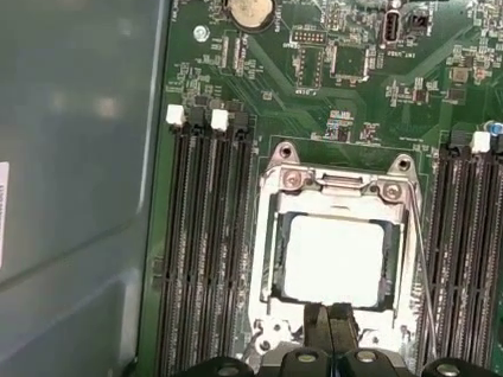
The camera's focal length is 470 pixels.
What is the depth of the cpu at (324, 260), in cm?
21.1
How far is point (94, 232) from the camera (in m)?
0.179
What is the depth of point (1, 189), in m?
0.125
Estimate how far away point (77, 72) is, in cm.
15.6
